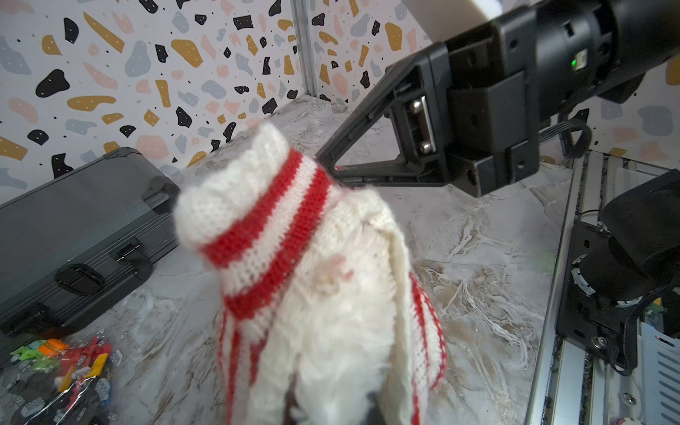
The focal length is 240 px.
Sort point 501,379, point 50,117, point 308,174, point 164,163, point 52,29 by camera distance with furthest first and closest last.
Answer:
point 164,163, point 50,117, point 52,29, point 501,379, point 308,174

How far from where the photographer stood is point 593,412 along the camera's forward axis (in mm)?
251

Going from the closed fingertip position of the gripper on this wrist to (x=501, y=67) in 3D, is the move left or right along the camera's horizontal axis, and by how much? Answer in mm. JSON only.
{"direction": "right", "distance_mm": 67}

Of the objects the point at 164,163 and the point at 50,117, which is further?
the point at 164,163

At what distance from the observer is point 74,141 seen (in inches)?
16.94

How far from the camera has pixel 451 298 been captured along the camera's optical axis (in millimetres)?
332

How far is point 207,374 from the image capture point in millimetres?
296

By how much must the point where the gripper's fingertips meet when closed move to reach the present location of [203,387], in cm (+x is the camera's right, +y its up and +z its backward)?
(-15.8, -13.3, -19.3)

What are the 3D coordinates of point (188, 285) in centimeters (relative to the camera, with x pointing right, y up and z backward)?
(-22.9, -9.1, -37.4)

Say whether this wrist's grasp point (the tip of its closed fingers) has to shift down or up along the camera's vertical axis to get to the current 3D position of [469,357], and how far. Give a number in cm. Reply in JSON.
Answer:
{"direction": "down", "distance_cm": 9.9}

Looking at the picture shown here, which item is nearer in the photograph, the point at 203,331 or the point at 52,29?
the point at 203,331

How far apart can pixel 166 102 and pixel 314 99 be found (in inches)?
15.40

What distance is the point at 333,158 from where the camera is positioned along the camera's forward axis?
5.67 inches

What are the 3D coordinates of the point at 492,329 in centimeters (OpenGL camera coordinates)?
(20.0, -12.6, -30.4)

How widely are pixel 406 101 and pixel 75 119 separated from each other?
0.588 m

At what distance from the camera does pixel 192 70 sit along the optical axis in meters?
0.534

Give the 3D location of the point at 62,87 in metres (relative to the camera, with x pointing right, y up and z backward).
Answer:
(-0.451, 0.212, -0.397)

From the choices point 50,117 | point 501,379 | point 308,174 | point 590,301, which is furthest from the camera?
point 50,117

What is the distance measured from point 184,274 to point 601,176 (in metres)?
0.769

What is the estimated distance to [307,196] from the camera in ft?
0.248

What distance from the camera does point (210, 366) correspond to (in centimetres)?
30.1

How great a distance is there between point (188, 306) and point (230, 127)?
47.0cm

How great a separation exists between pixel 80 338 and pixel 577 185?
2.772ft

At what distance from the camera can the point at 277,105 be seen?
74.4 centimetres

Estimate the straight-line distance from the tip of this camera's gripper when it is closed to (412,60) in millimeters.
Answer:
131

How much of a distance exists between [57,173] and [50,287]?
9.70 inches

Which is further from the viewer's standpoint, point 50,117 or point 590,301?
point 50,117
